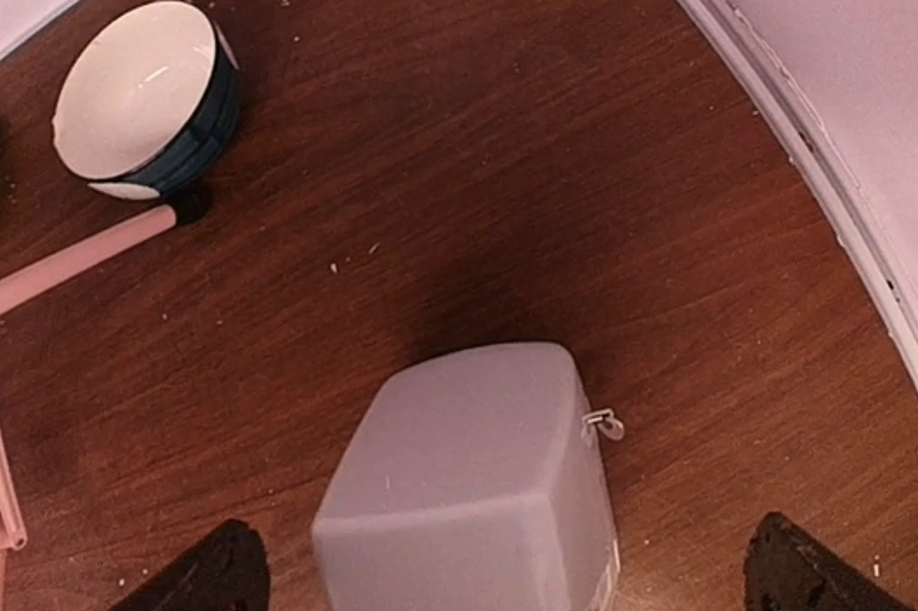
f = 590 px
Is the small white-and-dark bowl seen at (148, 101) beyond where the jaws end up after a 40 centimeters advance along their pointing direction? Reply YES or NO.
NO
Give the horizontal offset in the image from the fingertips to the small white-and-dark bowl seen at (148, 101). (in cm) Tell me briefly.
Maybe 20.7 centimeters left.
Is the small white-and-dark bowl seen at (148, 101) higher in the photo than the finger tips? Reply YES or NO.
YES.
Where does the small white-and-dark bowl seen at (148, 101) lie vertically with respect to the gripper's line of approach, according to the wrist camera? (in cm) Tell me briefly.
Target offset 4.4 centimeters up.
